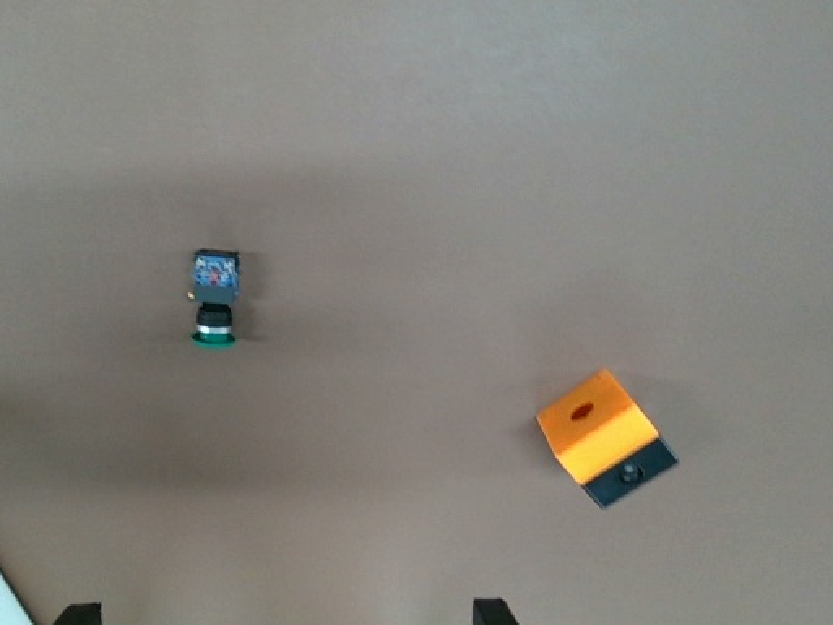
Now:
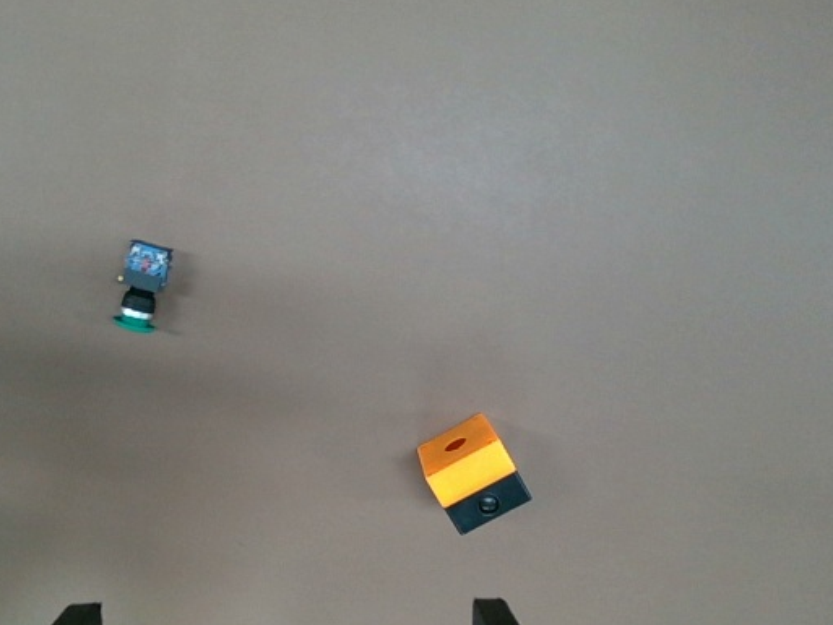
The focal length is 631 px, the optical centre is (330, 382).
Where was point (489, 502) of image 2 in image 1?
[631, 471]
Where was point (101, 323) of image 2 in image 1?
[180, 344]
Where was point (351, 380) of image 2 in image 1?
[454, 357]
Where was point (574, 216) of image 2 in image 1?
[694, 127]
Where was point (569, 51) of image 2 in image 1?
out of view
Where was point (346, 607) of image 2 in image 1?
[480, 583]
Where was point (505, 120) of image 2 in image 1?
[598, 28]
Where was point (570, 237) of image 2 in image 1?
[692, 153]
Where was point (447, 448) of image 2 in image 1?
[572, 417]
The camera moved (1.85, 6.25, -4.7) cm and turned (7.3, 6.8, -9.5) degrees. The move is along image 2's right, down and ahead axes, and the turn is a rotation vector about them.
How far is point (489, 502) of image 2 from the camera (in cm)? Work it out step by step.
Same point in image 1: (631, 471)
Lens distortion: small
Corrected for the turn = (631, 471) rotated by (-7.3, -6.8, 9.5) degrees = (527, 591)
Disparity in y = 591 - 502 = 89 px
Pixels from centre = 591 - 382 = 209 px
Depth = (focal length × move down - pixels from centre × move ahead) / disparity = (631 × 6.25 - 209 × (-4.7)) / 89 = (3943.75 - (-982.3)) / 89 = 4926.05 / 89 = 55.3 cm
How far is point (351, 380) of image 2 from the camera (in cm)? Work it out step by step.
Same point in image 1: (454, 357)
Lens distortion: small
Corrected for the turn = (454, 357) rotated by (-7.3, -6.8, 9.5) degrees = (374, 451)
Disparity in y = 451 - 380 = 71 px
Pixels from centre = 451 - 382 = 69 px
Depth = (focal length × move down - pixels from centre × move ahead) / disparity = (631 × 6.25 - 69 × (-4.7)) / 71 = (3943.75 - (-324.3)) / 71 = 4268.05 / 71 = 60.1 cm
